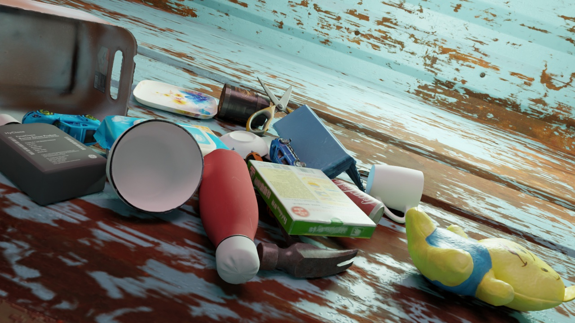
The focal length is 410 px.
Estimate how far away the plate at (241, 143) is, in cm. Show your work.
Endpoints: (220, 137), (268, 152)
Real size ≈ 9.7 cm
Apparent size = √((268 - 220)² + (152 - 137)²) = 50 px
Depth = focal length × real size / apparent size = 410 × 9.7 / 50 = 79.5 cm
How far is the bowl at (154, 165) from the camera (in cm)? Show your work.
Endpoints: (106, 167), (203, 167)
Real size ≈ 12.4 cm
Apparent size = 203 - 106 = 97 px
Depth = focal length × real size / apparent size = 410 × 12.4 / 97 = 52.4 cm
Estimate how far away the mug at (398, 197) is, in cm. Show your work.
Endpoints: (396, 165), (396, 222)
Real size ≈ 10.4 cm
Apparent size = 222 - 165 = 57 px
Depth = focal length × real size / apparent size = 410 × 10.4 / 57 = 74.8 cm
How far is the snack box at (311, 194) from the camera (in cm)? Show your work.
Endpoints: (247, 162), (371, 236)
Real size ≈ 20.7 cm
Apparent size = √((371 - 247)² + (236 - 162)²) = 144 px
Depth = focal length × real size / apparent size = 410 × 20.7 / 144 = 58.9 cm
